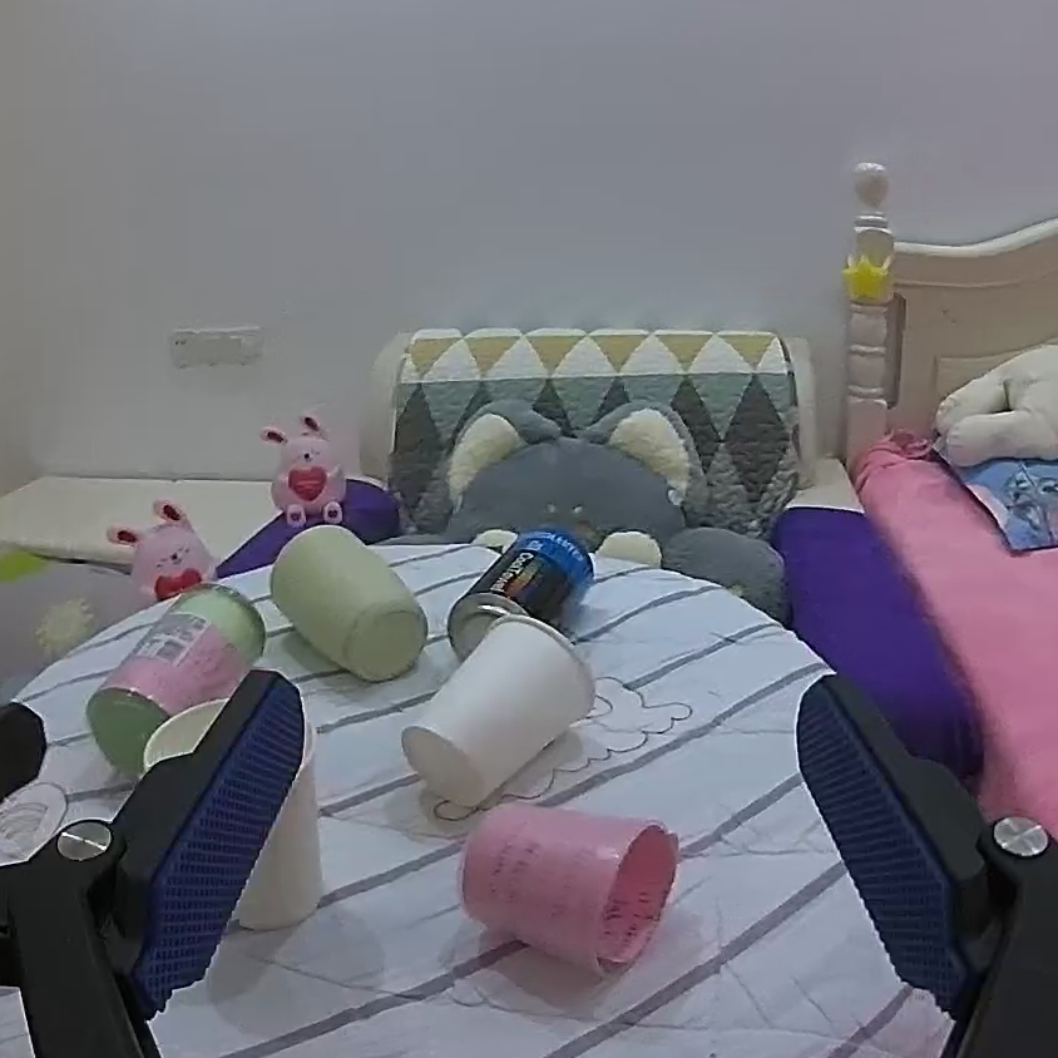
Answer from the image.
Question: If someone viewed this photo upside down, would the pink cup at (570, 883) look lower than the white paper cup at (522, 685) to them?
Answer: no

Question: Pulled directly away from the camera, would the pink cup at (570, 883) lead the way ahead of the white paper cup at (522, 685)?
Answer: no

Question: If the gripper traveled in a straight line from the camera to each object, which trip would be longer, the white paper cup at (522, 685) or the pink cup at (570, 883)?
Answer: the white paper cup

